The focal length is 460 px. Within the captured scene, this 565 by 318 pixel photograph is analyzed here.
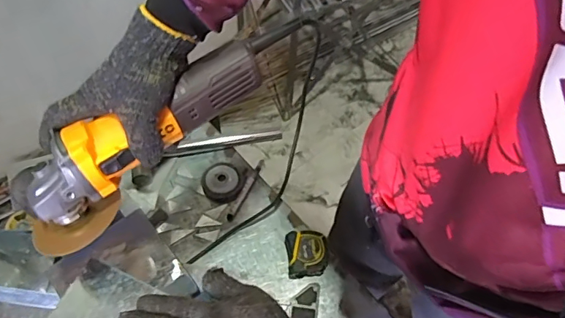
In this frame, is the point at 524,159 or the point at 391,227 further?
the point at 391,227

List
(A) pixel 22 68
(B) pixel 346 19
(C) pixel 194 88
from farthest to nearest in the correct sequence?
1. (B) pixel 346 19
2. (A) pixel 22 68
3. (C) pixel 194 88

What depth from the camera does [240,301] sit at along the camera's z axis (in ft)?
1.47

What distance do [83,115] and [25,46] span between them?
98.5cm

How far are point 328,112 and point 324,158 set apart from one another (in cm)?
17.4

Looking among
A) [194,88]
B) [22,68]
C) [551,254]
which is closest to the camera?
[551,254]

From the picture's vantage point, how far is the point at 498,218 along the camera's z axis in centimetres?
30.3

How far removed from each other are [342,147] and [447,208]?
4.023 ft

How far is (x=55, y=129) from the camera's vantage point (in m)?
0.44

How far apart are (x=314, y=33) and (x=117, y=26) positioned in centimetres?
72.3

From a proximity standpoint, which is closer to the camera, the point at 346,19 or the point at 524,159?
the point at 524,159

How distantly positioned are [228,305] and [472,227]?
241mm

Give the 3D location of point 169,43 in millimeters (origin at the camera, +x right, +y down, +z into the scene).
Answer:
(-102, -102, 414)

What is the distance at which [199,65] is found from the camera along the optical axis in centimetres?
46.0

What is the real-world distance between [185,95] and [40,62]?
3.443ft

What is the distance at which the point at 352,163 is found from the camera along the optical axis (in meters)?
1.56

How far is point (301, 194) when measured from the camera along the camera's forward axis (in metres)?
1.48

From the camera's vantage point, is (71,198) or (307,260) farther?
(307,260)

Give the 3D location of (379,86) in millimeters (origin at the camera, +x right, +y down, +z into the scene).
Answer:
(330, -246, 1689)

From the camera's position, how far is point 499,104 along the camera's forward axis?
284 millimetres

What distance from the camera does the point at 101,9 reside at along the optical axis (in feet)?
4.36

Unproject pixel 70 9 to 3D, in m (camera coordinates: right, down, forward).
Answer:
(-0.591, -0.411, 1.269)

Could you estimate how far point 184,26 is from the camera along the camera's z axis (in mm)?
424
